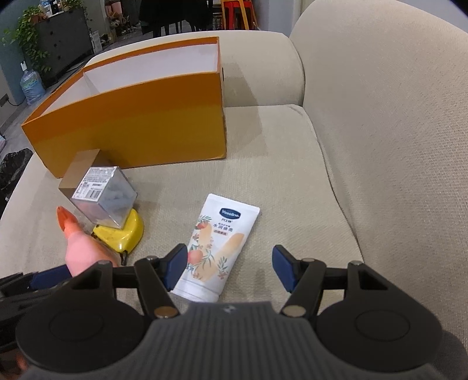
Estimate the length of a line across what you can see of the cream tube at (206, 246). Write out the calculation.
True size: about 4.7 cm
Edges: (189, 239), (237, 259)
Size in pixels = sqrt((237 - 189)^2 + (259 - 239)^2) = 52 px
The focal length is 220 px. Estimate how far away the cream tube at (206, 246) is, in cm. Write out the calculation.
Distance = focal length * true size / size in pixels = 220 * 4.7 / 52 = 19.9 cm
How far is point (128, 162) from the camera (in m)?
0.263
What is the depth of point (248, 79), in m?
0.391
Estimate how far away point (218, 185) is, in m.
0.253
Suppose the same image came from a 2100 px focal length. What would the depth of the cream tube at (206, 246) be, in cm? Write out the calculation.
Distance = focal length * true size / size in pixels = 2100 * 4.7 / 52 = 189.8 cm
